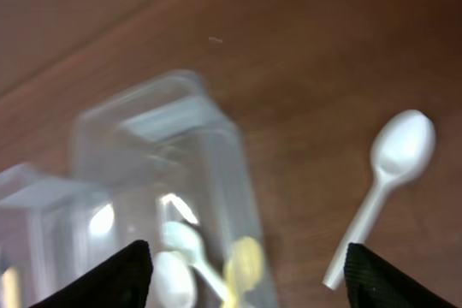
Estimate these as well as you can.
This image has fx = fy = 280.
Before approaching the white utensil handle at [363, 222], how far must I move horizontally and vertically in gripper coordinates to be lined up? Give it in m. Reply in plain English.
The in-plane displacement from the gripper axis to the white utensil handle at [363, 222] amounts to 0.10 m right and 0.09 m down.
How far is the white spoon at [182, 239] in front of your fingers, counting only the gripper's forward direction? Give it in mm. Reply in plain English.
Ignoring sideways offset, the white spoon at [182, 239] is ahead of the fingertips along the approach axis by 152 mm.
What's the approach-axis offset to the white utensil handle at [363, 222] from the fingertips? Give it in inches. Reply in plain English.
The forward offset of the white utensil handle at [363, 222] from the gripper's fingertips along the approach axis is 5 in.
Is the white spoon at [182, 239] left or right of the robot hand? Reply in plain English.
To line up with the white spoon at [182, 239], the gripper must shift left.
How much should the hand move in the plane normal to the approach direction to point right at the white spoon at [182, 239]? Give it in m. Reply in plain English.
The sideways and vertical offset from the gripper's axis to the white spoon at [182, 239] is 0.07 m left and 0.13 m down.
